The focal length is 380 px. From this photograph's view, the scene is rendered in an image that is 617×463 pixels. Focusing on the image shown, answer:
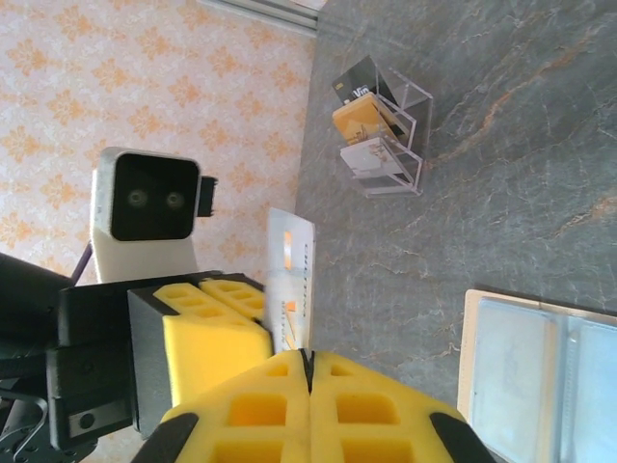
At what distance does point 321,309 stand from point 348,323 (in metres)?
0.087

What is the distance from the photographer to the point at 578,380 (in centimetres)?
20.1

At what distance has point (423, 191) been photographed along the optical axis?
35.4 centimetres

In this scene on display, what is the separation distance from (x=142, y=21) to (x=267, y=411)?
0.769 metres

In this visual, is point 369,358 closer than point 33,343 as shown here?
No

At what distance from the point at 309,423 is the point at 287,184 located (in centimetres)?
72.0

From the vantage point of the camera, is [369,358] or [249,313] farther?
[369,358]

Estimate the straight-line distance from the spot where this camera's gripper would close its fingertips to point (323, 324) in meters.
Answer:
0.456

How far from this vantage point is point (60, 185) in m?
0.636

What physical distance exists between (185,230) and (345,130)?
26.2cm

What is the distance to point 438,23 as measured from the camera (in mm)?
357

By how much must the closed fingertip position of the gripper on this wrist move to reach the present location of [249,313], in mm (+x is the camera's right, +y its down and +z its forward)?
(-23, -4, 43)

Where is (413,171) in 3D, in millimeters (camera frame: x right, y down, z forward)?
(96, -55, 361)

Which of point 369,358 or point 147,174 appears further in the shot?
point 369,358

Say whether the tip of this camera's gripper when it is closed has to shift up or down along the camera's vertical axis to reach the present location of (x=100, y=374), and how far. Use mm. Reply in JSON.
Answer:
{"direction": "down", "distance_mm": 28}

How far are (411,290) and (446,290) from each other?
0.049 metres

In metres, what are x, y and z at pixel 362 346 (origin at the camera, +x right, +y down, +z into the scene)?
(0.057, 0.135, 0.430)

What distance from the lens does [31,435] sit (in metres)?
0.227

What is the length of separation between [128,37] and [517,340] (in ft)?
2.419

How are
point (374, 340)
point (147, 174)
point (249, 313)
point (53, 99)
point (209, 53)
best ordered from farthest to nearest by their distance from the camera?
point (209, 53) → point (53, 99) → point (374, 340) → point (147, 174) → point (249, 313)

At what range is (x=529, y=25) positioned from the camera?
0.260 meters

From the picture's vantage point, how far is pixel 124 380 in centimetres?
16.7

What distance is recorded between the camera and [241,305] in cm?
14.5

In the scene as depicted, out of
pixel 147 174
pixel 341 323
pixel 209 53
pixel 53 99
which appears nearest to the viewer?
pixel 147 174

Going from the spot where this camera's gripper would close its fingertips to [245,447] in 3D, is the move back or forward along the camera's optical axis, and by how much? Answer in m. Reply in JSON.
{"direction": "back", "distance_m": 0.036}

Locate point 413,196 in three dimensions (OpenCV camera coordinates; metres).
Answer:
(0.098, -0.031, 0.366)

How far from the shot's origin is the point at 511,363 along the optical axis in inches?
9.38
